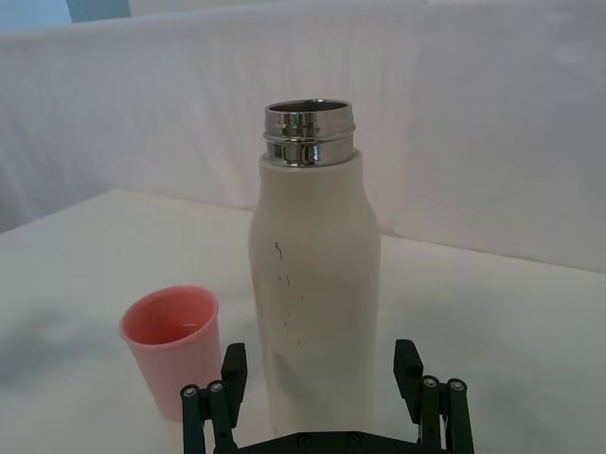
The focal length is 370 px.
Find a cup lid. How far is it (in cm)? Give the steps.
Location: (175, 345)
Edge pixels: (140, 369), (218, 330)
Size in pixels = sqrt((218 - 140)**2 + (369 - 330)**2) = 87 px
Physical size ~ 5.7 cm
Depth = focal length * physical size / size in pixels = 370 * 5.7 / 87 = 24.2 cm
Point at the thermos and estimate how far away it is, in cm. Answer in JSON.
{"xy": [312, 274], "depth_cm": 17.0}
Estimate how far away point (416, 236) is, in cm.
51.1
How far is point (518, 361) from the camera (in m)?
0.317
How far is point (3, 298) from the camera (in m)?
0.451
